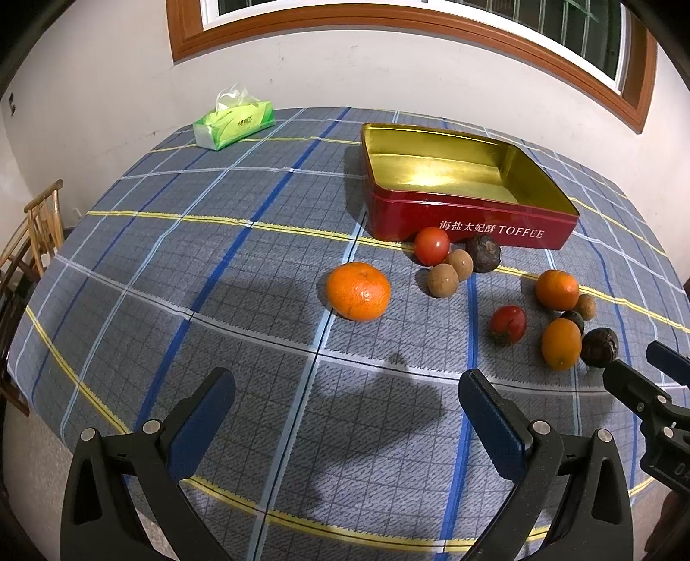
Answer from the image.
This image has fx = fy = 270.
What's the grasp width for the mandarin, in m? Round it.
0.04m or so.
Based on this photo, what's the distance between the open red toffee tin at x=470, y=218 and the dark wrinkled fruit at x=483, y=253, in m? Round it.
Just about 0.03m.
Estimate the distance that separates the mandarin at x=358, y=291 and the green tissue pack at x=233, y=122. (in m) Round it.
~0.40m
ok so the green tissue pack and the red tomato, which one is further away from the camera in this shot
It would be the green tissue pack.
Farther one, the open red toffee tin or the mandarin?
the open red toffee tin
